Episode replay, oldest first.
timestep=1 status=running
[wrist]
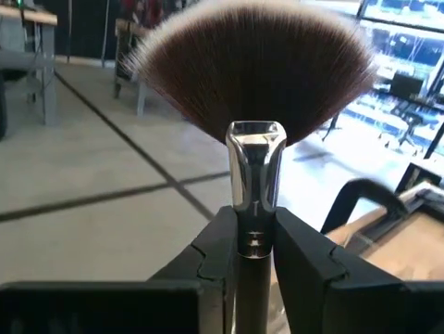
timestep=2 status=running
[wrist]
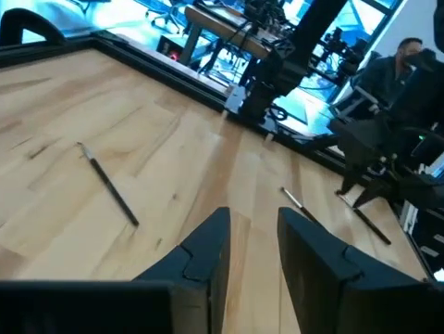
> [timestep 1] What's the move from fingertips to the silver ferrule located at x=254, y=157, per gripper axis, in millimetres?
2 to the left, then 27 up, then 8 back
